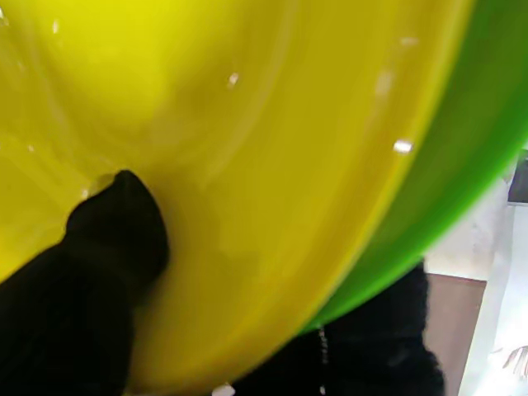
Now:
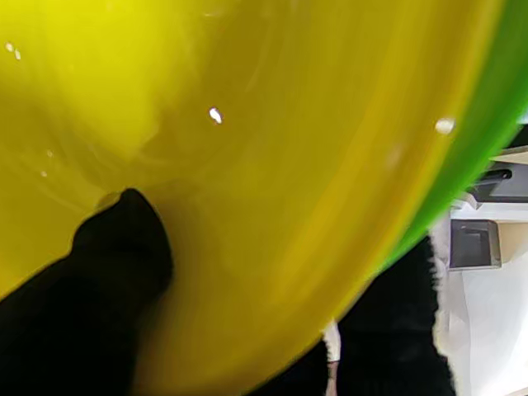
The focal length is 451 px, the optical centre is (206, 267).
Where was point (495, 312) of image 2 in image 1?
out of view
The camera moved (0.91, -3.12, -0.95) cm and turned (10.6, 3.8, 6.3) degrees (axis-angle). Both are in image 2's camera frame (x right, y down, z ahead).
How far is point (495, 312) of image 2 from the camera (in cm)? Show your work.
In image 1: out of view, so can't triangulate
Depth by eye ~ 143.4 cm
